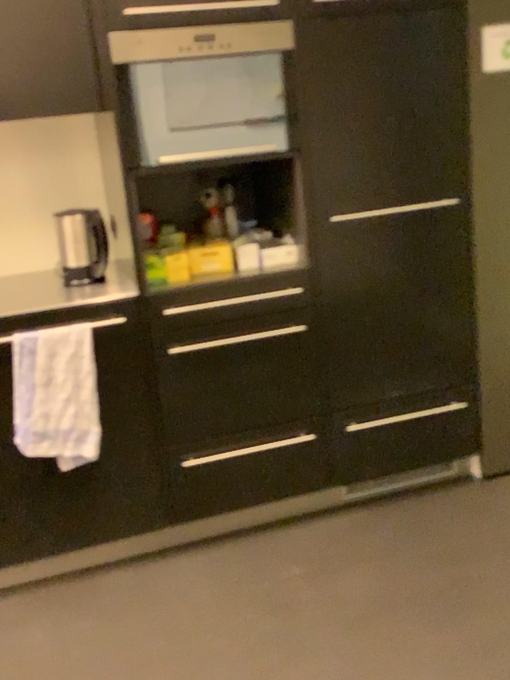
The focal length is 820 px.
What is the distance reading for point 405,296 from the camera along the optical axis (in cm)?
270

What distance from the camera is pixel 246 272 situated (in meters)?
2.56

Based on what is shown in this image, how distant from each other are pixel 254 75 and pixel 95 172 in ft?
2.66

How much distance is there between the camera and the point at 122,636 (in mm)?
2343

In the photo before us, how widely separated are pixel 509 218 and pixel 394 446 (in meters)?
0.88

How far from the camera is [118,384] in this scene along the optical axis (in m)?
2.51

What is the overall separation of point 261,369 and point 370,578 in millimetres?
709

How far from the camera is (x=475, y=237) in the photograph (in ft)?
8.90

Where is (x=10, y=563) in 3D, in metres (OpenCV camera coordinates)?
(-0.76, 0.69, 2.59)

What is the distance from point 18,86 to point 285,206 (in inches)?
37.0

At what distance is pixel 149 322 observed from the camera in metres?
2.48

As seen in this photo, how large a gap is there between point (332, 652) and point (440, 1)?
1919 millimetres

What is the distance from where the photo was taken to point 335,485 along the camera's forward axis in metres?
2.84

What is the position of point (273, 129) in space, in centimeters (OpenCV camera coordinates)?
(6, -64, 245)

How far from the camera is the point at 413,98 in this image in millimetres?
2522

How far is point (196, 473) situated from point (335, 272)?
0.79 meters

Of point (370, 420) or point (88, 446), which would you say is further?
point (370, 420)

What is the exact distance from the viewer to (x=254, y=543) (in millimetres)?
2723

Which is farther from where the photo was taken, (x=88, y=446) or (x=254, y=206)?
(x=254, y=206)

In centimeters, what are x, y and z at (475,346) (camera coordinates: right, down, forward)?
(76, 2, 283)
